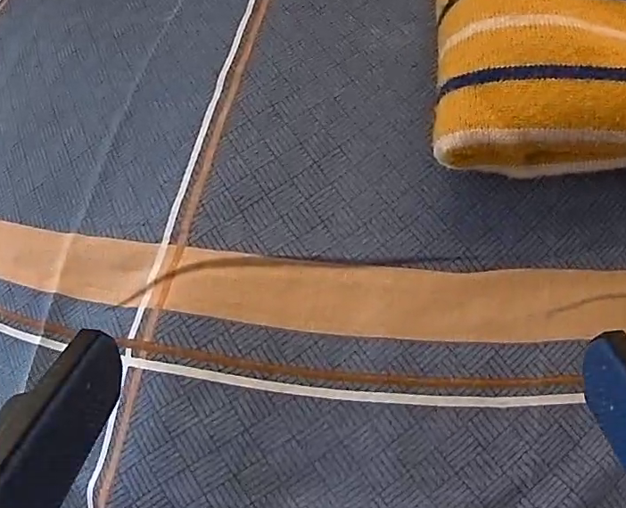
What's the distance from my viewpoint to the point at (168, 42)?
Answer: The point at (168, 42) sits about 24 centimeters away.
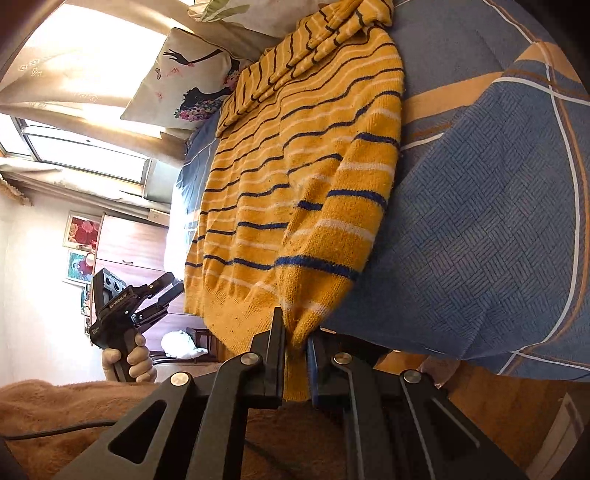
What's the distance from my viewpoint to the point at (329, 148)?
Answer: The point at (329, 148) sits about 16 centimeters away.
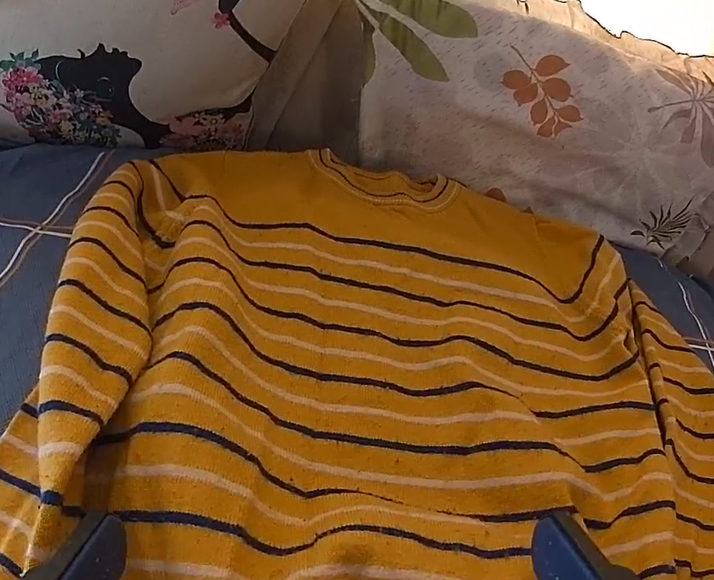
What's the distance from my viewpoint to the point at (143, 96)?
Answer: The point at (143, 96) sits about 38 centimeters away.
